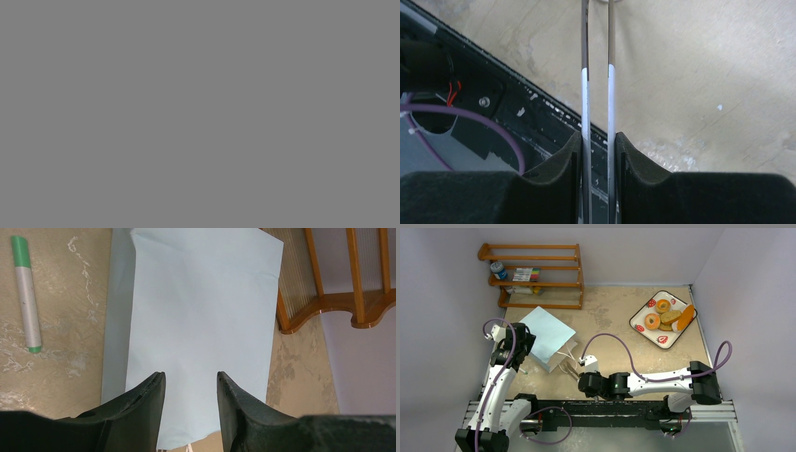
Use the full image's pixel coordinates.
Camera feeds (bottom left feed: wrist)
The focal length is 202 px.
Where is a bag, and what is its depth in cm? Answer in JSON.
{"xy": [200, 312], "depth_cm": 22.8}
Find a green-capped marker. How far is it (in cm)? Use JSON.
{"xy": [27, 298], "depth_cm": 21.5}
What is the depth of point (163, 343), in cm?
20.6
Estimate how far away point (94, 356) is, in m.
0.269
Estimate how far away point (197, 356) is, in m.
0.232
